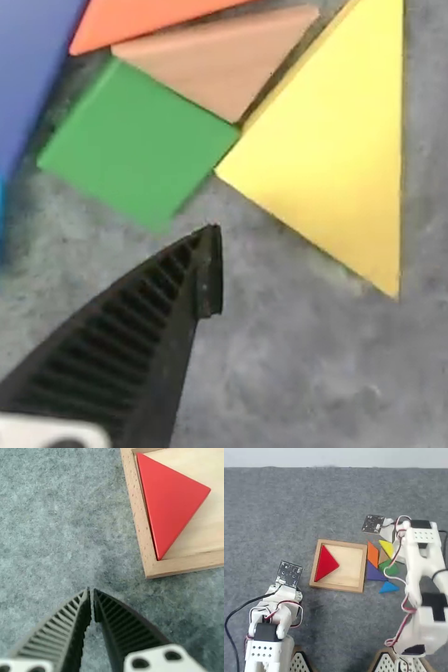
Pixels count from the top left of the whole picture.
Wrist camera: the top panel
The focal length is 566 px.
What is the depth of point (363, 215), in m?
0.161
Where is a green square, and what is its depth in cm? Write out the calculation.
Pixel: (136, 142)
Edges: (70, 108), (200, 182)
Size in the image = sqrt((200 - 70)^2 + (182 - 108)^2) = 150 px
Physical size ≈ 3.7 cm
Depth = focal length * physical size / size in the image = 566 * 3.7 / 150 = 14.0 cm
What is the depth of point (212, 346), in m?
0.177
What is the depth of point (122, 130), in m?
0.141
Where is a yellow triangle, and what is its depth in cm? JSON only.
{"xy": [340, 136], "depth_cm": 15.1}
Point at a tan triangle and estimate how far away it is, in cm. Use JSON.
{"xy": [220, 55], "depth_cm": 13.7}
